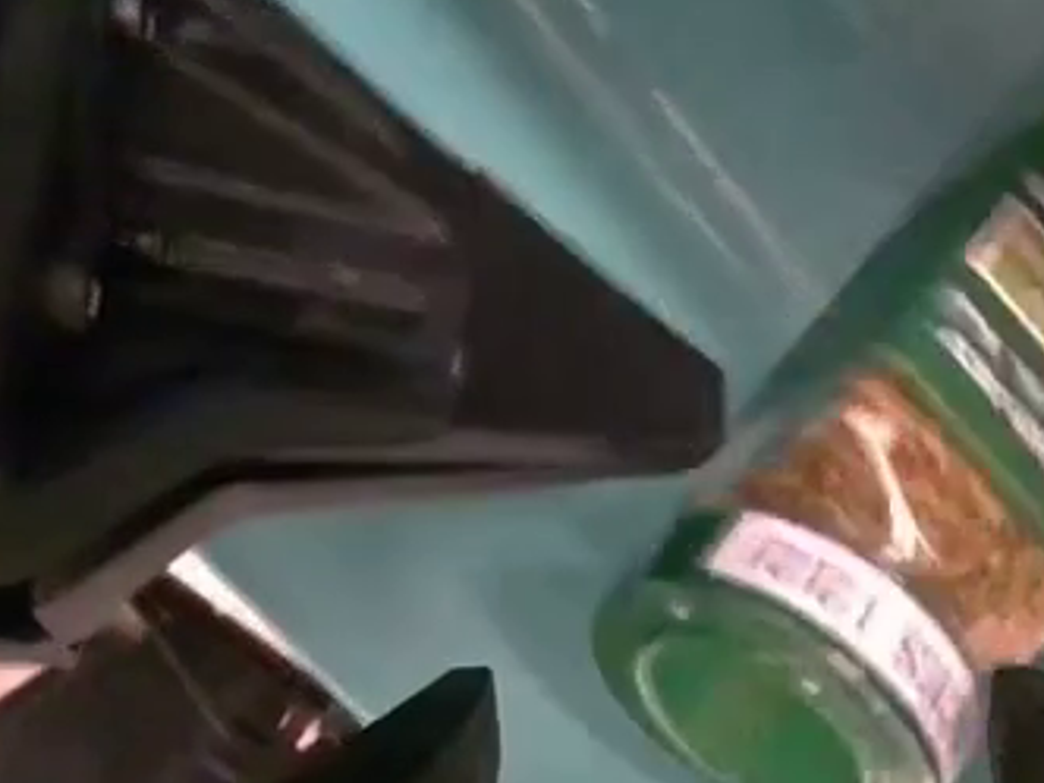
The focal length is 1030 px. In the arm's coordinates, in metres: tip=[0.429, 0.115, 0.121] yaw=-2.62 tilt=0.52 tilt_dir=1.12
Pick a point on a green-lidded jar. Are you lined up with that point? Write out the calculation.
Green-lidded jar: at (910, 564)
Going straight down, the gripper lands at: (762, 707)
Offset right in the image ≈ 0.011 m
Offset up in the image ≈ 0.017 m
Image right, in the arm's axes = (cos(yaw), sin(yaw)) = (cos(-2.62), sin(-2.62)) = (-0.867, -0.498)
Image up, in the arm's axes = (-sin(yaw), cos(yaw)) = (0.498, -0.867)
Move = offset right × image right + offset up × image up = 0.011 × (-0.867, -0.498) + 0.017 × (0.498, -0.867) = (-0.001, -0.020) m
New position = tip + move = (0.429, 0.115) + (-0.001, -0.020) = (0.428, 0.095) m
Distance to move = √((-0.001)² + (-0.020)²) = 0.02002 m
Lined up (within 0.02 m)? 0.02002 ≥ 0.02, so no
